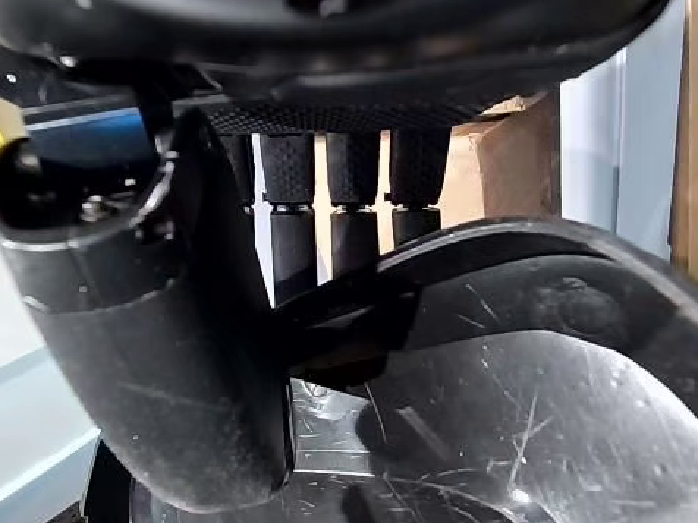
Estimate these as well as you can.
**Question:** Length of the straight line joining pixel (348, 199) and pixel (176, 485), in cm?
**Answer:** 8.8 cm.

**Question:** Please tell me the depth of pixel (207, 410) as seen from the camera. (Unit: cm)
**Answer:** 6.6 cm.

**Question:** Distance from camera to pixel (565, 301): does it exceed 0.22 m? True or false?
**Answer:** False.

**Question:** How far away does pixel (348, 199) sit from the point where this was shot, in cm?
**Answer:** 13.4 cm.

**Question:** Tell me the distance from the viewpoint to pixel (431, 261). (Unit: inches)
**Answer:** 3.7 in.

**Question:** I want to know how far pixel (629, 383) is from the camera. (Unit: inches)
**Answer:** 3.8 in.

